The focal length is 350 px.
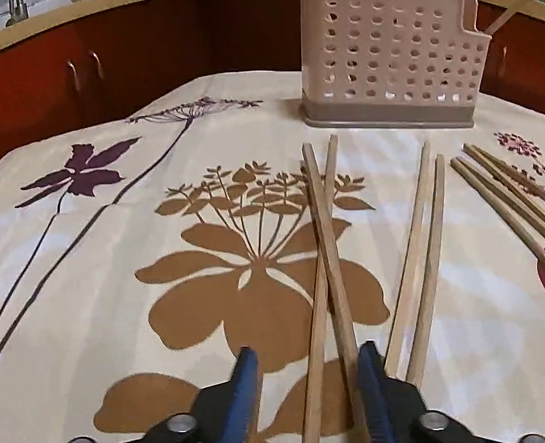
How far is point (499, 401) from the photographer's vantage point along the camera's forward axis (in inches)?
4.28

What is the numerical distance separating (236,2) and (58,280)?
0.844 metres

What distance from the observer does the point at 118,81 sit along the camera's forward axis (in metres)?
0.702

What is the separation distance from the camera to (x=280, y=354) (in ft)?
0.459

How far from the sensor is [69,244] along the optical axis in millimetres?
209

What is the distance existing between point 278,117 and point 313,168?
0.114 metres

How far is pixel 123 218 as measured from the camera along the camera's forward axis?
0.738 ft

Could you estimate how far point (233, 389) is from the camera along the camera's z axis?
89 millimetres

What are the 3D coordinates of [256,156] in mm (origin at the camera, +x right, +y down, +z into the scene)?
(-13, -52, 276)

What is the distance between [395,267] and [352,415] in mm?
85

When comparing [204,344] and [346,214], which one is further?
[346,214]

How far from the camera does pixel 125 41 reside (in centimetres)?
67.9

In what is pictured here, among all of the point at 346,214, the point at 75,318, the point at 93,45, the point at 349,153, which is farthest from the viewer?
the point at 93,45

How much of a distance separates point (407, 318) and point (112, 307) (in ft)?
0.486

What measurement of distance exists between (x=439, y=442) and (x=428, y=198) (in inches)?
7.38

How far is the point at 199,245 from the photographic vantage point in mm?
197

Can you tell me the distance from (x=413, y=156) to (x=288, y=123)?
0.123 m

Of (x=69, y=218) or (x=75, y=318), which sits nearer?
(x=75, y=318)

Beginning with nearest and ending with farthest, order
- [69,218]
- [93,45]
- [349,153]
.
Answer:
[69,218], [349,153], [93,45]

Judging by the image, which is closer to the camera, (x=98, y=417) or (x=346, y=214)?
(x=98, y=417)

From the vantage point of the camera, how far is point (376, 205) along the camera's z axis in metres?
0.218

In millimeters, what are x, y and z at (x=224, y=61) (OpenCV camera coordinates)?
(-142, -454, 906)

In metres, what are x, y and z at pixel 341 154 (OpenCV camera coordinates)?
(0.054, -0.054, 0.272)
